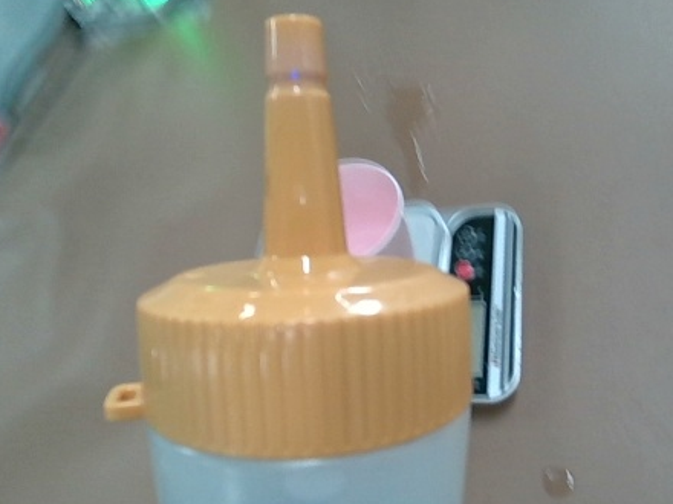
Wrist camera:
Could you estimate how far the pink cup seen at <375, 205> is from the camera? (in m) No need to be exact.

Estimated at 0.34 m.

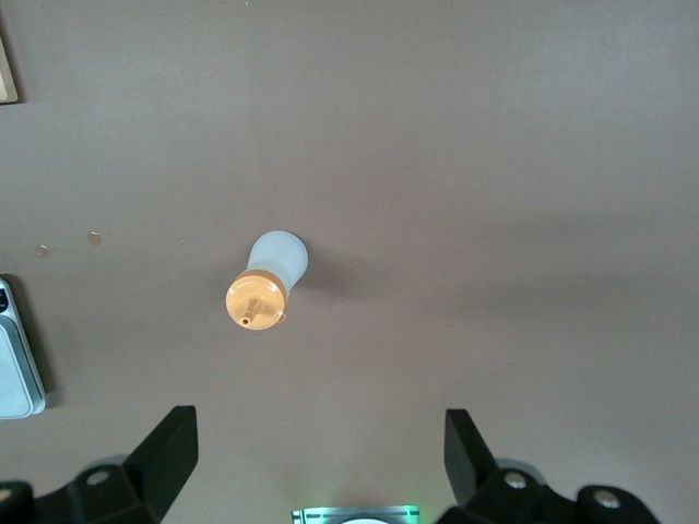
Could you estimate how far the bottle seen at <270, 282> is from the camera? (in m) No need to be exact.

Estimated at 0.37 m.

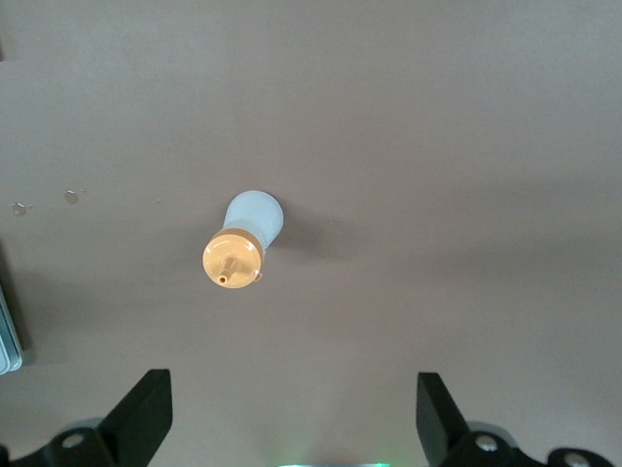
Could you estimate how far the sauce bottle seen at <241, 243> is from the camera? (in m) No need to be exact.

Estimated at 0.37 m.

